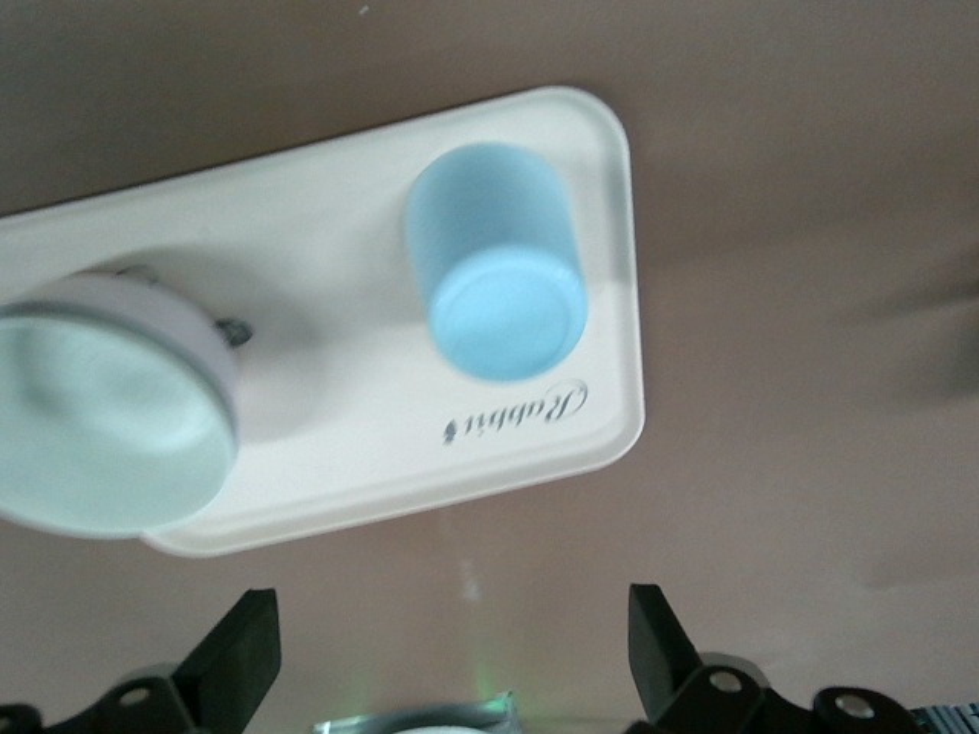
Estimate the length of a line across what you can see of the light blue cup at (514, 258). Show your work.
Real size ≈ 5.7 cm
Edges: (417, 278), (574, 246)
Size in the image = √((574 − 417)² + (278 − 246)²) = 160 px
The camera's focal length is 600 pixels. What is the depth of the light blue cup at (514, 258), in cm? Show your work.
Depth = focal length × real size ÷ size in the image = 600 × 5.7 ÷ 160 = 21.4 cm
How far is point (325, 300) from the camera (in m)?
0.285
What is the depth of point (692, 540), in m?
0.443
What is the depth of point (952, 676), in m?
0.658
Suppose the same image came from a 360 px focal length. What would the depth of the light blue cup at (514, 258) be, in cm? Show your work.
Depth = focal length × real size ÷ size in the image = 360 × 5.7 ÷ 160 = 12.8 cm
